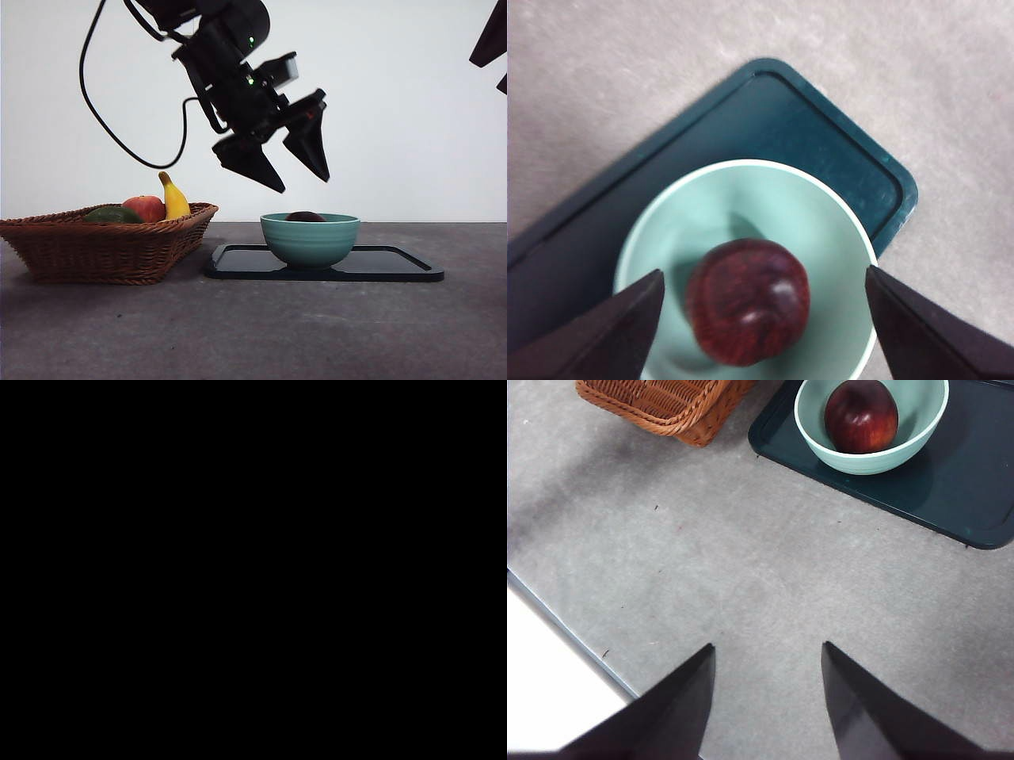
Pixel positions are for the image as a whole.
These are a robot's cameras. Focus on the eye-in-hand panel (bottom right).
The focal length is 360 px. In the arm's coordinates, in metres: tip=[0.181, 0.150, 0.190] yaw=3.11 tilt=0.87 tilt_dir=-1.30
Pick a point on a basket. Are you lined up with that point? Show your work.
Basket: at (666, 404)
Going straight down, the gripper lands at: (838, 703)
Offset right in the image: about -0.176 m
Offset up in the image: about 0.338 m
Image right, in the arm's axes = (cos(yaw), sin(yaw)) = (cos(3.11), sin(3.11)) = (-1.000, 0.032)
Image up, in the arm's axes = (-sin(yaw), cos(yaw)) = (-0.032, -1.000)
Move = offset right * image right + offset up * image up = -0.176 * (-1.000, 0.032) + 0.338 * (-0.032, -1.000) = (0.165, -0.344) m
Target = tip + move = (0.181, 0.150) + (0.165, -0.344) = (0.346, -0.194) m
Distance to move = sqrt(0.165^2 + (-0.344)^2) = 0.382 m
Lined up (within 0.02 m)? 0.382 >= 0.02, so no
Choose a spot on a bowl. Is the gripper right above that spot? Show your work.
Bowl: at (812, 424)
Going straight down, the gripper lands at: (838, 703)
Offset right in the image: about 0.001 m
Offset up in the image: about 0.229 m
Image right, in the arm's axes = (cos(yaw), sin(yaw)) = (cos(3.11), sin(3.11)) = (-1.000, 0.032)
Image up, in the arm's axes = (-sin(yaw), cos(yaw)) = (-0.032, -1.000)
Move = offset right * image right + offset up * image up = 0.001 * (-1.000, 0.032) + 0.229 * (-0.032, -1.000) = (-0.008, -0.229) m
Target = tip + move = (0.181, 0.150) + (-0.008, -0.229) = (0.173, -0.079) m
Distance to move = sqrt((-0.008)^2 + (-0.229)^2) = 0.229 m
Lined up (within 0.02 m)? 0.229 >= 0.02, so no
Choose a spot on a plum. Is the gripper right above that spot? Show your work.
Plum: at (861, 415)
Going straight down, the gripper lands at: (838, 703)
Offset right in the image: about 0.042 m
Offset up in the image: about 0.208 m
Image right, in the arm's axes = (cos(yaw), sin(yaw)) = (cos(3.11), sin(3.11)) = (-1.000, 0.032)
Image up, in the arm's axes = (-sin(yaw), cos(yaw)) = (-0.032, -1.000)
Move = offset right * image right + offset up * image up = 0.042 * (-1.000, 0.032) + 0.208 * (-0.032, -1.000) = (-0.049, -0.207) m
Target = tip + move = (0.181, 0.150) + (-0.049, -0.207) = (0.132, -0.057) m
Distance to move = sqrt((-0.049)^2 + (-0.207)^2) = 0.213 m
Lined up (within 0.02 m)? 0.213 >= 0.02, so no
